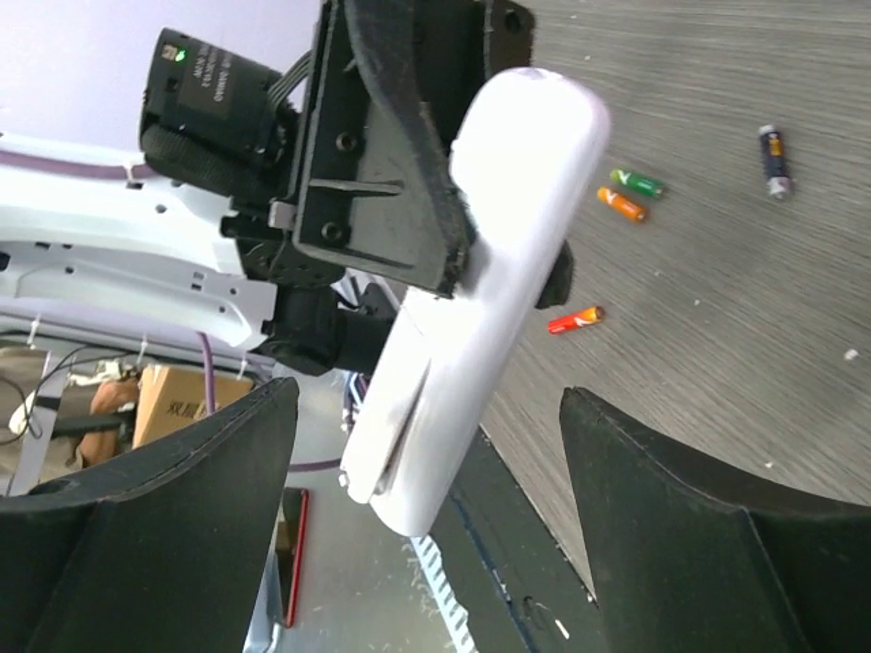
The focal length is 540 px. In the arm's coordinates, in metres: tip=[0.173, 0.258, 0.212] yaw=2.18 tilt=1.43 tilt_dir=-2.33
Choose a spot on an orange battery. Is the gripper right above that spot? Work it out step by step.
Orange battery: at (615, 200)
Where the gripper would land: (427, 390)
Gap right in the picture ≈ -0.041 m (as if seen from straight overhead; perspective puts the point's pixel right of the landing spot)
Gap up in the picture ≈ 0.181 m
Picture right, in the arm's axes = (cos(yaw), sin(yaw)) = (cos(2.18), sin(2.18)) = (-0.572, 0.820)
Picture up, in the arm's axes = (-sin(yaw), cos(yaw)) = (-0.820, -0.572)
Move = gap right × picture right + gap up × picture up = -0.041 × (-0.572, 0.820) + 0.181 × (-0.820, -0.572) = (-0.125, -0.137) m
Target = tip + move = (0.173, 0.258) + (-0.125, -0.137) = (0.048, 0.121) m
Length of the move = √((-0.125)² + (-0.137)²) = 0.185 m
Lined up (within 0.02 m)? 0.185 ≥ 0.02, so no
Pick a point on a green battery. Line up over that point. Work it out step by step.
Green battery: at (648, 187)
Where the gripper would land: (427, 390)
Gap right in the picture ≈ -0.018 m (as if seen from straight overhead; perspective puts the point's pixel right of the landing spot)
Gap up in the picture ≈ 0.177 m
Picture right, in the arm's axes = (cos(yaw), sin(yaw)) = (cos(2.18), sin(2.18)) = (-0.572, 0.820)
Picture up, in the arm's axes = (-sin(yaw), cos(yaw)) = (-0.820, -0.572)
Move = gap right × picture right + gap up × picture up = -0.018 × (-0.572, 0.820) + 0.177 × (-0.820, -0.572) = (-0.135, -0.116) m
Target = tip + move = (0.173, 0.258) + (-0.135, -0.116) = (0.038, 0.142) m
Length of the move = √((-0.135)² + (-0.116)²) = 0.178 m
Lined up before the move (within 0.02 m)? 0.178 ≥ 0.02, so no
